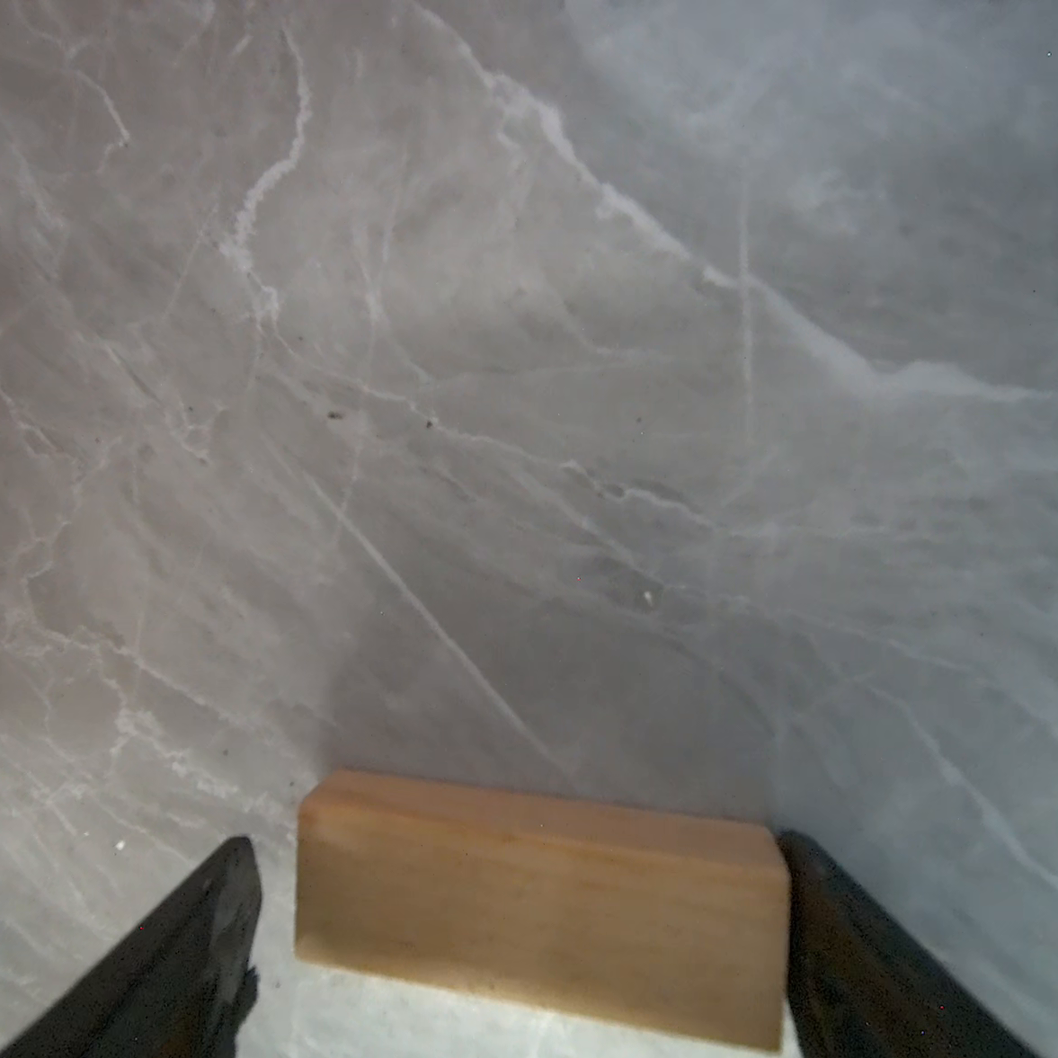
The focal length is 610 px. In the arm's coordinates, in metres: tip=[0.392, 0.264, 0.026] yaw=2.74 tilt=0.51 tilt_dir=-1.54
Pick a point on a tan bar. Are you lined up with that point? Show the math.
Tan bar: at (540, 911)
Going straight down, the gripper lands at: (507, 868)
Offset right in the image ≈ 0.006 m
Offset up in the image ≈ -0.004 m
Image right, in the arm's axes = (cos(yaw), sin(yaw)) = (cos(2.74), sin(2.74)) = (-0.920, 0.391)
Image up, in the arm's axes = (-sin(yaw), cos(yaw)) = (-0.391, -0.920)
Move = offset right × image right + offset up × image up = 0.006 × (-0.920, 0.391) + (-0.004) × (-0.391, -0.920) = (-0.004, 0.006) m
New position = tip + move = (0.392, 0.264) + (-0.004, 0.006) = (0.388, 0.270) m
Length of the move = √((-0.004)² + 0.006²) = 0.007 m
Lined up (within 0.02 m)? 0.007 < 0.02, so yes
